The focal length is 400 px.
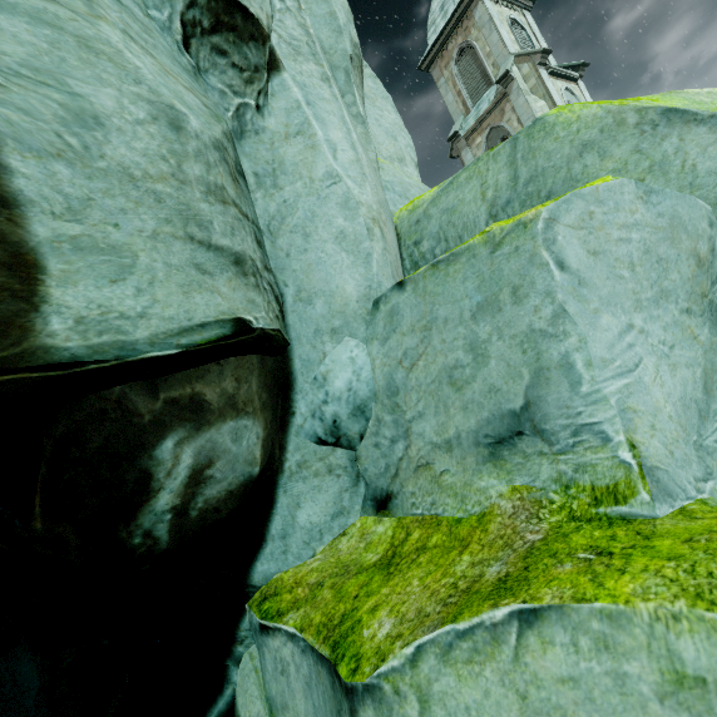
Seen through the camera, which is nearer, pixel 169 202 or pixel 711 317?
pixel 169 202

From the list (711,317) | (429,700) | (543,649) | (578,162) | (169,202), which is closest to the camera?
(543,649)

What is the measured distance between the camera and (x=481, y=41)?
24.2m

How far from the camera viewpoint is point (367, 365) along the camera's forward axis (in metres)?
1.92

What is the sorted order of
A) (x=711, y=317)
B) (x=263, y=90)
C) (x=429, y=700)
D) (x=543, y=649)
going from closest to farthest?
(x=543, y=649) < (x=429, y=700) < (x=711, y=317) < (x=263, y=90)

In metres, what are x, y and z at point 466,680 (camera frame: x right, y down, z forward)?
(0.24, 0.72, 0.88)

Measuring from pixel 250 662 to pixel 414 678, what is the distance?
5.96 ft

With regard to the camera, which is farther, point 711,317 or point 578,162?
point 578,162

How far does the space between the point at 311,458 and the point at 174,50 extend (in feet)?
6.10

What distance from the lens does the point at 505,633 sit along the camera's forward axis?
86 cm

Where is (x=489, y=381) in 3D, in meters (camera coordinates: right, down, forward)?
(0.50, 0.09, 1.53)

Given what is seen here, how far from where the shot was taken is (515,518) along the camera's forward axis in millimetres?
1304

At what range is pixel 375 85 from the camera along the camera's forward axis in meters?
5.26

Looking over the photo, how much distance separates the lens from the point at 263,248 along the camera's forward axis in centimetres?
181

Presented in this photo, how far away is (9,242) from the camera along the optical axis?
1035 millimetres

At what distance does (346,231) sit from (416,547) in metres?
1.45

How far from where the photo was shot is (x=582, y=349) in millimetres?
1345

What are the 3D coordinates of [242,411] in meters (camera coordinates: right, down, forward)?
(-0.48, 0.22, 1.65)

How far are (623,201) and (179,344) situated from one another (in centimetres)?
161

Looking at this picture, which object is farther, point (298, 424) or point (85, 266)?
point (298, 424)

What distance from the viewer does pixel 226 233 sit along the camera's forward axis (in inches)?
57.9

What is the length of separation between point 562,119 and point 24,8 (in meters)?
2.42

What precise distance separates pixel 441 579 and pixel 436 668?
0.29 meters
